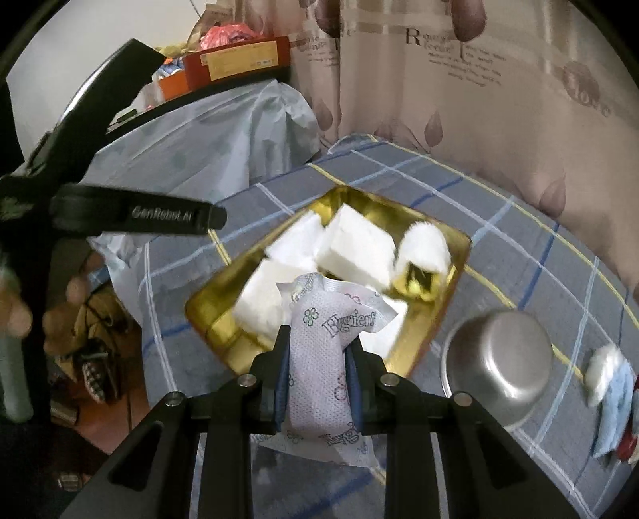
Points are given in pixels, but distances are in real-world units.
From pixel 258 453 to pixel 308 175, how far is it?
41.3 centimetres

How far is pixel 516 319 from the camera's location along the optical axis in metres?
0.161

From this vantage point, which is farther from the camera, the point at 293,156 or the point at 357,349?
the point at 293,156

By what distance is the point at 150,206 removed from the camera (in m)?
0.090

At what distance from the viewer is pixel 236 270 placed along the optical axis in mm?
225

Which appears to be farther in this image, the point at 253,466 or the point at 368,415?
the point at 253,466

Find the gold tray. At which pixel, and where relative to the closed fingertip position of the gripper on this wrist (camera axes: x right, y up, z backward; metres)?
[459,255], offset (0.145, 0.052, -0.095)

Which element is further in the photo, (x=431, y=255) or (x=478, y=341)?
(x=431, y=255)

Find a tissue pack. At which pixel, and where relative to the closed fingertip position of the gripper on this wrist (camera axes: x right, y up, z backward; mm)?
[320, 359], offset (0, 1, 34)

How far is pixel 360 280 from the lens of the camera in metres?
0.224

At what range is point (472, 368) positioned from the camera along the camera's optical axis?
157 mm

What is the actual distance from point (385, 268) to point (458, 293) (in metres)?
0.093

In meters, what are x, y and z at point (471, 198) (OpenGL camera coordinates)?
(0.262, 0.123, -0.348)

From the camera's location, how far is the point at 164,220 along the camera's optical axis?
0.099 meters

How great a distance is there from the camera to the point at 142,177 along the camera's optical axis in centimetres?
57.8

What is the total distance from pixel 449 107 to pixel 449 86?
4.7 cm

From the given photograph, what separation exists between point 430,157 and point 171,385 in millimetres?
589

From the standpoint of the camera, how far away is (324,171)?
16.77 inches

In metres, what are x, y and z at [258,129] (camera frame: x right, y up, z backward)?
(-0.199, 0.472, -0.705)
